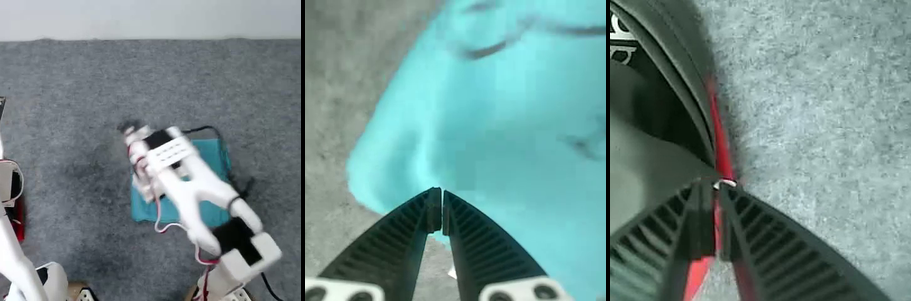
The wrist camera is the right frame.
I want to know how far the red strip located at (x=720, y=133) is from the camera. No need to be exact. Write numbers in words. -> twenty-five centimetres
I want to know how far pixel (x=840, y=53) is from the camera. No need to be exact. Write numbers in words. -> twenty-four centimetres
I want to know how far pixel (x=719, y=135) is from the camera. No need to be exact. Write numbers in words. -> twenty-five centimetres
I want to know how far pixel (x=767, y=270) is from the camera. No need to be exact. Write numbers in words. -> ten centimetres
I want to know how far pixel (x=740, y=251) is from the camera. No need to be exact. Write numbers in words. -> eleven centimetres
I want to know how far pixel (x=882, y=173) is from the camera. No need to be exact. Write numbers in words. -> twenty-five centimetres
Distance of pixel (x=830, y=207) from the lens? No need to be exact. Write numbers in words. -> twenty-six centimetres
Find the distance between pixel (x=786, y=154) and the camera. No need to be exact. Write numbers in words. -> twenty-five centimetres
